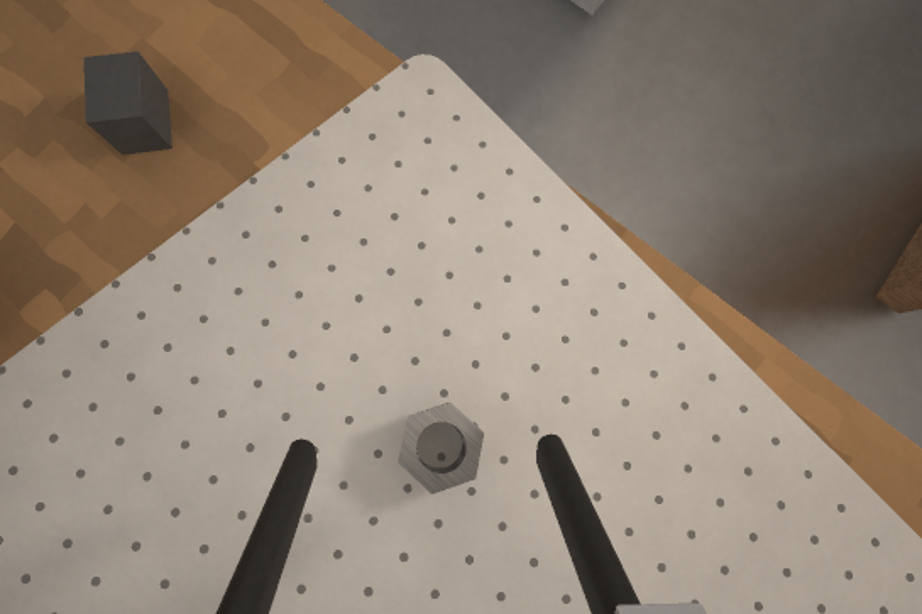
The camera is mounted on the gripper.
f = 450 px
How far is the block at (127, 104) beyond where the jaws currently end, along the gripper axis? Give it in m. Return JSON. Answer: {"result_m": 0.121}
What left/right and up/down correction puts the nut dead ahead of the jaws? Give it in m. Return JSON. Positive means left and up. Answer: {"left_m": -0.017, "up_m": -0.035}
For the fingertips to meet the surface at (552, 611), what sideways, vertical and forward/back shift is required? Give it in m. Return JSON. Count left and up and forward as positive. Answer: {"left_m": -0.063, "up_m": -0.107, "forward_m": 0.011}
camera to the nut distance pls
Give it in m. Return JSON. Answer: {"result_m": 0.215}
